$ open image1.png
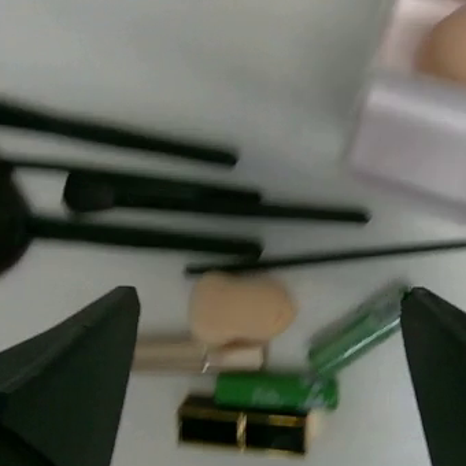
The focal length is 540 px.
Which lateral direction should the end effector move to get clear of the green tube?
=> Left
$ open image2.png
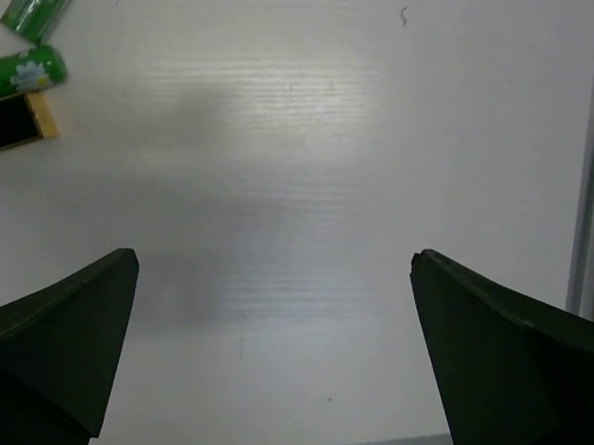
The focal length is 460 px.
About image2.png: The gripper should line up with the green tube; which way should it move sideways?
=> Left
